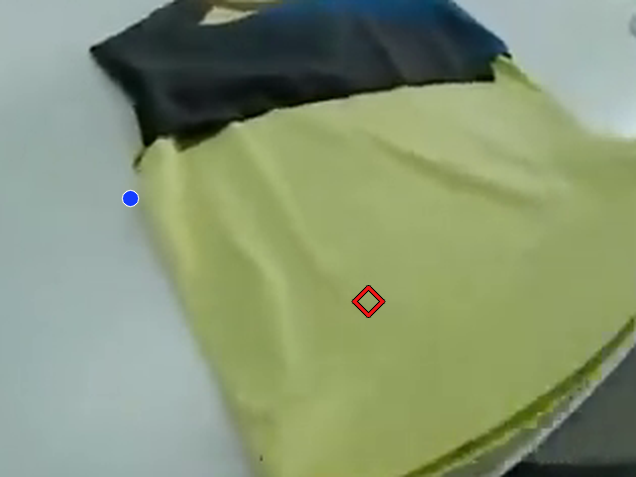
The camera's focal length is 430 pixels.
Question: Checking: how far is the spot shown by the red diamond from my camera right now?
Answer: 21.5 centimetres

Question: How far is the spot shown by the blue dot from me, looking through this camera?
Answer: 23.1 centimetres

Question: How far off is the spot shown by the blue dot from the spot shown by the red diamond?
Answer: 14.6 centimetres

